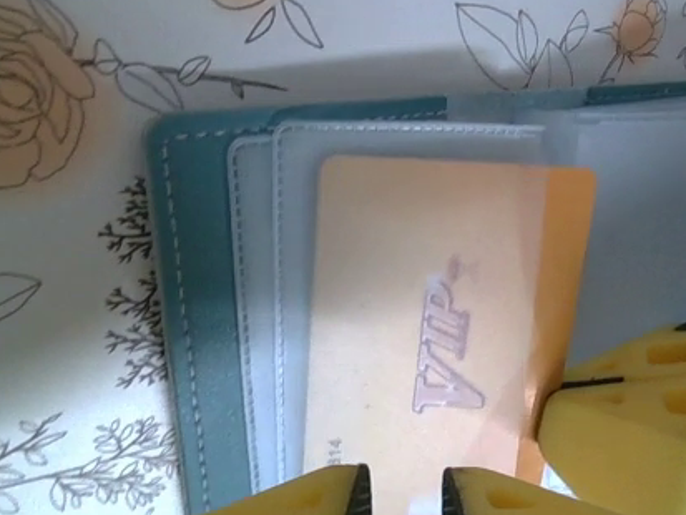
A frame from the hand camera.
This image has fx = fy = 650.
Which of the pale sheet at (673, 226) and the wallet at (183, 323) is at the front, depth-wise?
wallet
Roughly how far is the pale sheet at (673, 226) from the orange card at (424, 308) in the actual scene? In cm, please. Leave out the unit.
7.5
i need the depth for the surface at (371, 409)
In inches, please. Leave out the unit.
5.0
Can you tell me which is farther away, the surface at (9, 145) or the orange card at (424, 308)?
orange card at (424, 308)
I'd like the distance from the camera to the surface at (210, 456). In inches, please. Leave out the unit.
4.8
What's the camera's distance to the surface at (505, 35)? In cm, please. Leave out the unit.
13.6
